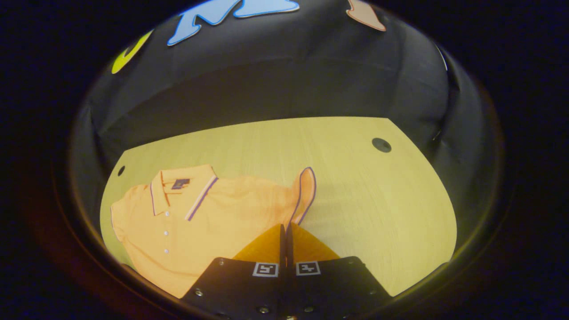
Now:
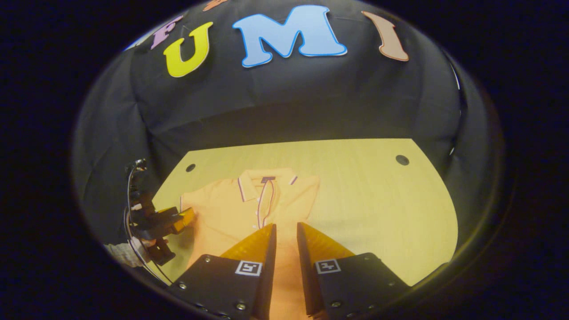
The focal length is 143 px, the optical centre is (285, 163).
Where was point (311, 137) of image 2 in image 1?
[248, 118]
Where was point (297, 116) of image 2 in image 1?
[226, 90]
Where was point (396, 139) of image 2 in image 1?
[370, 118]
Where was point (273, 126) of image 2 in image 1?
[197, 108]
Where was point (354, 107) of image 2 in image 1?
[308, 74]
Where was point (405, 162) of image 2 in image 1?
[386, 147]
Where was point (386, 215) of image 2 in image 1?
[365, 240]
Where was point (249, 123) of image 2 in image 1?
[171, 108]
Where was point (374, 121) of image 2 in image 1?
[338, 94]
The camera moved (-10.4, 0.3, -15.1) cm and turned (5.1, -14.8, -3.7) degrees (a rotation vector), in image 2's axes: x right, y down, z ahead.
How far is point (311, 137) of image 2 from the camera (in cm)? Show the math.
In image 1: (248, 118)
Lens distortion: too large to triangulate
Depth ≈ 57.7 cm
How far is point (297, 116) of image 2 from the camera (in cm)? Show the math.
In image 1: (226, 90)
Lens distortion: too large to triangulate
Depth ≈ 51.2 cm
